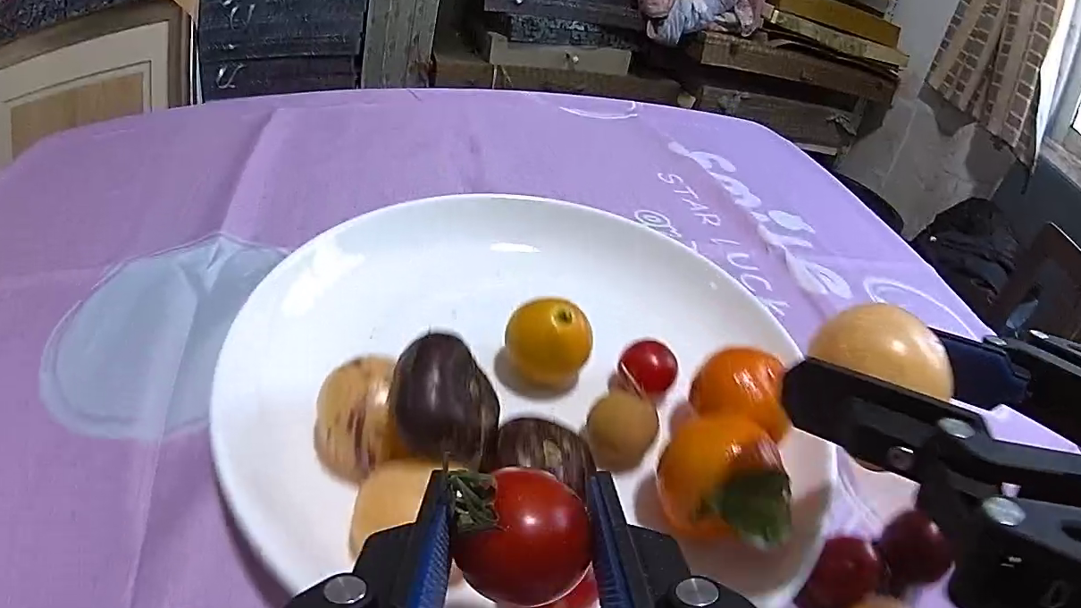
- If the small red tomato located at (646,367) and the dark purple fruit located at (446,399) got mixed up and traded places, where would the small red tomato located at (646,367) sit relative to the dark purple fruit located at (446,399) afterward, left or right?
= left
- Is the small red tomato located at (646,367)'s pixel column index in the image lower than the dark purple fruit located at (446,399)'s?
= no
